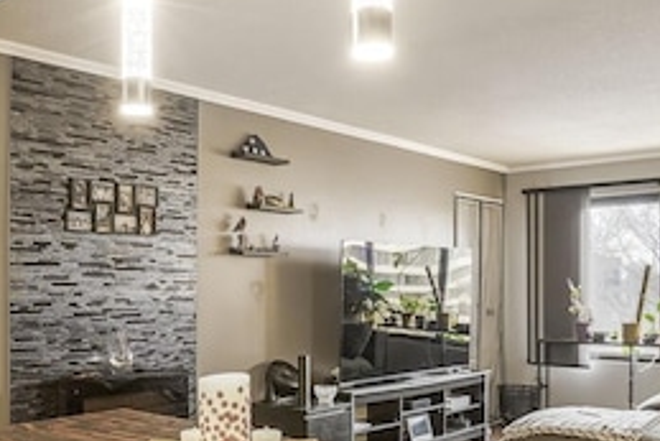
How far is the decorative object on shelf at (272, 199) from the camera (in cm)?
486.3
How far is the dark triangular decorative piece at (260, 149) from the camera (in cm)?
475.0
